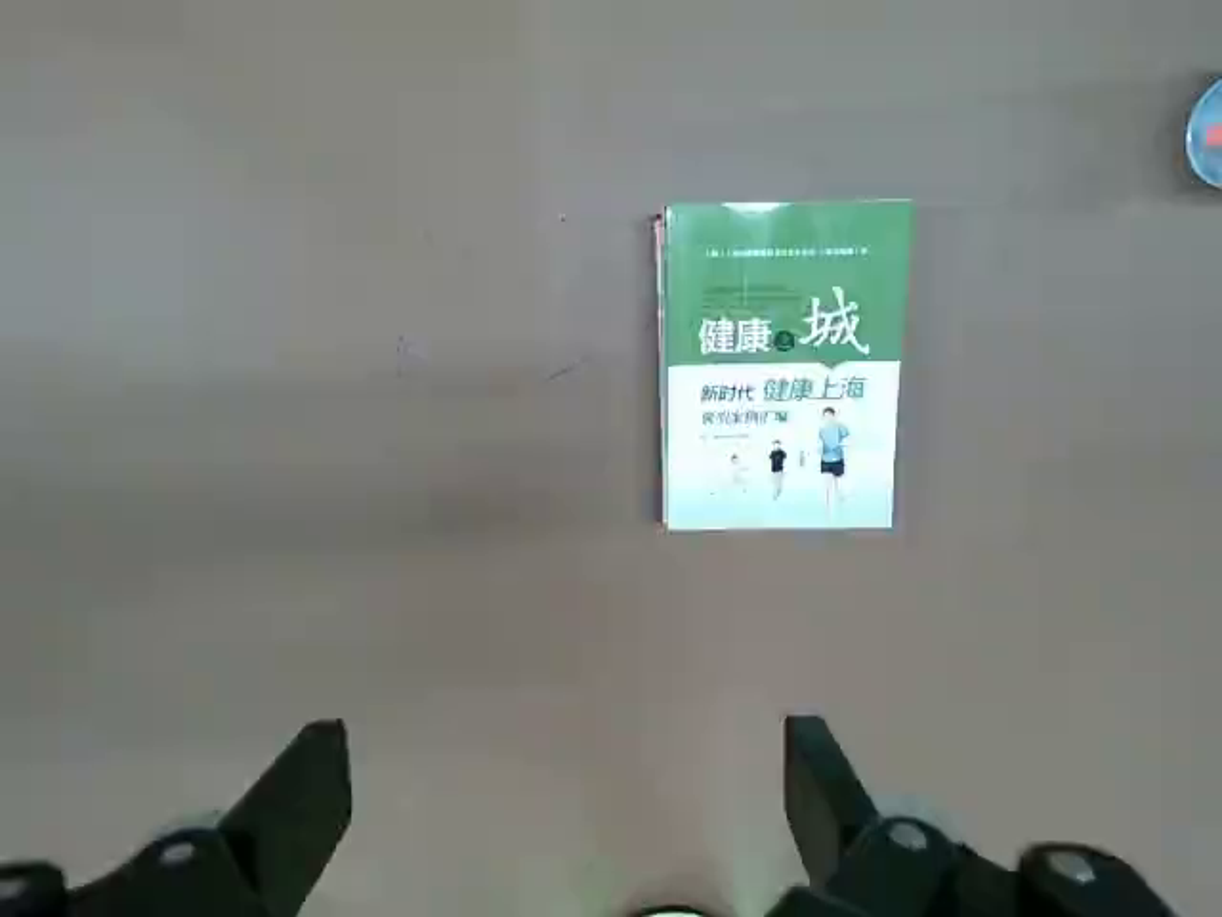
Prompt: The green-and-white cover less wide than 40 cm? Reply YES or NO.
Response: YES

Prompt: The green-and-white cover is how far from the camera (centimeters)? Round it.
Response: 53 cm

